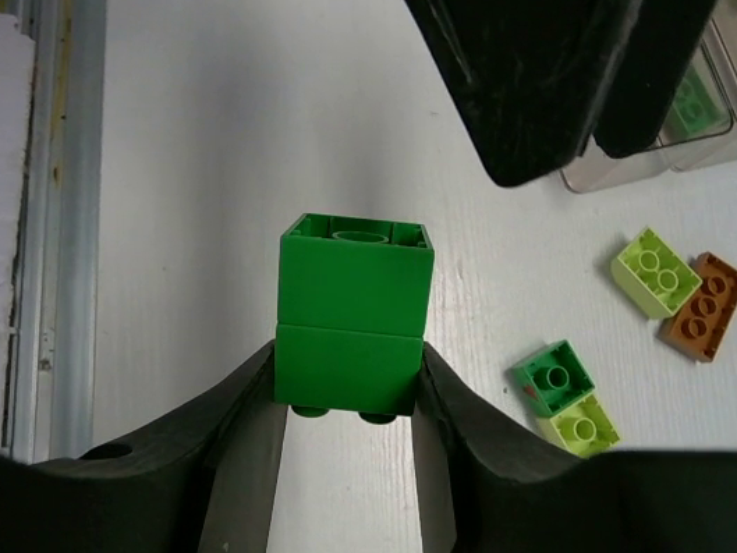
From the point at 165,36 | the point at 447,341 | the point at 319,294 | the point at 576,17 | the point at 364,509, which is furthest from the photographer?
the point at 165,36

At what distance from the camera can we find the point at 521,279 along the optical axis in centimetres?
33.6

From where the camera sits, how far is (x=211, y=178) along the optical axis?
32.7 centimetres

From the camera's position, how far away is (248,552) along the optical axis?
0.097m

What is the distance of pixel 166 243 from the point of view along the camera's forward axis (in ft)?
1.032

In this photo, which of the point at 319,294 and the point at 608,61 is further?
the point at 319,294

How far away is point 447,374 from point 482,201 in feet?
0.796

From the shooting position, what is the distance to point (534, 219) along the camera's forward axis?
346 millimetres

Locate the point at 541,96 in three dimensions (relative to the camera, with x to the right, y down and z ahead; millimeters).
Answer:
(24, -25, 77)

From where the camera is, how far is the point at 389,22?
36.7 cm

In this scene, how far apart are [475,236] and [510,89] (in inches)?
10.39

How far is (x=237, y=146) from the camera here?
334 mm

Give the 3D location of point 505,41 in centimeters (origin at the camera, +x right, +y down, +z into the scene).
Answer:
(1.9, -3.3, 7.7)

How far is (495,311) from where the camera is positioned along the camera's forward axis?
1.080 ft

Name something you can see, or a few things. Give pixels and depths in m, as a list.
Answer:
- rail (52, 160): 0.319 m
- lime brick (655, 269): 0.324 m
- orange brick (704, 307): 0.340 m
- green brick (351, 300): 0.114 m
- tabletop (205, 119): 0.335 m
- containers (714, 119): 0.342 m

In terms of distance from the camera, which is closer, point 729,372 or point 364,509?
point 364,509

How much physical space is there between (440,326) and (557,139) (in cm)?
25.0

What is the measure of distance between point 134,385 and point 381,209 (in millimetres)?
173
